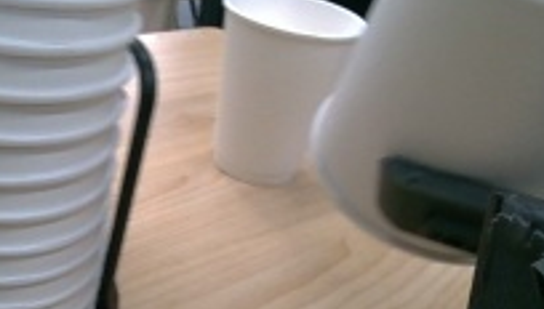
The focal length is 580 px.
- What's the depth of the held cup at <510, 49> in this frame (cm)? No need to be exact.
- About 16 centimeters from the camera.
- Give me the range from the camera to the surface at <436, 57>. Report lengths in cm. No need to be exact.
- The surface at <436, 57> sits about 17 centimeters away.
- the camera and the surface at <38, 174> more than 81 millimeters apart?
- Yes.
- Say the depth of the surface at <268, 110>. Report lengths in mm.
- Its depth is about 367 millimeters.
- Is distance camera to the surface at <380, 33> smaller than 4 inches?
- No.
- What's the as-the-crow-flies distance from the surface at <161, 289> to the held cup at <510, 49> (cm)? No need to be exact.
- About 19 centimeters.
